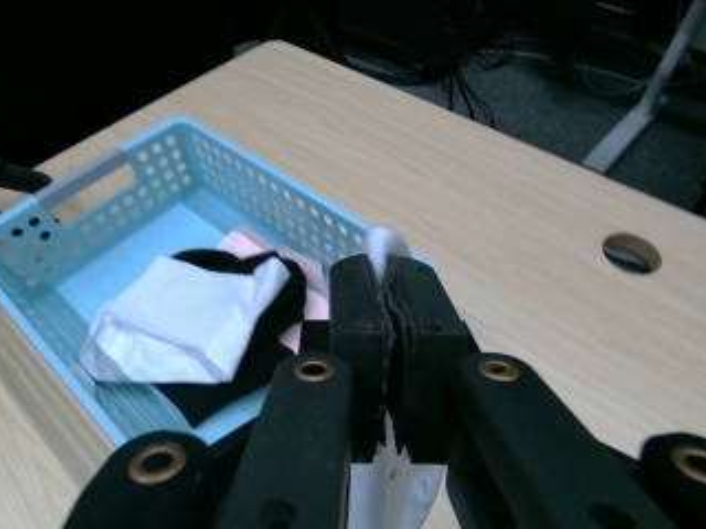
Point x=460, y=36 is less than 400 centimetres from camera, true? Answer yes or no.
yes
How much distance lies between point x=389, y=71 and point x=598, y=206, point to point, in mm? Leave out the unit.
1490
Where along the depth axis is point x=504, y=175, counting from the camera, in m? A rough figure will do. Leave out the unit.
0.50
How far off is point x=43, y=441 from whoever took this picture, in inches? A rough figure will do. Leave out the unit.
13
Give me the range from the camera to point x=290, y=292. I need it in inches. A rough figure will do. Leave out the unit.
15
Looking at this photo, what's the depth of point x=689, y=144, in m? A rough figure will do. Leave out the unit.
1.53
